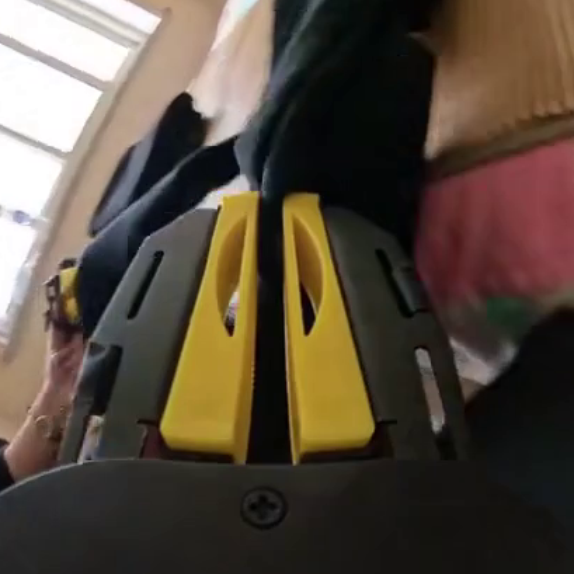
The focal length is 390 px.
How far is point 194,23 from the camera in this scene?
69.97 inches

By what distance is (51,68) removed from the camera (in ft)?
5.262

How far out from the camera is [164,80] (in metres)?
1.723

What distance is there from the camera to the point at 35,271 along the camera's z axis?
1524 mm

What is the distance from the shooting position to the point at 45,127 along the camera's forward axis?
5.312ft

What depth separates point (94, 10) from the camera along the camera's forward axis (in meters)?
1.640

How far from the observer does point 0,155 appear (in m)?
1.508

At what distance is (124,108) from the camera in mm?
1642

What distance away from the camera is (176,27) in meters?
1.733
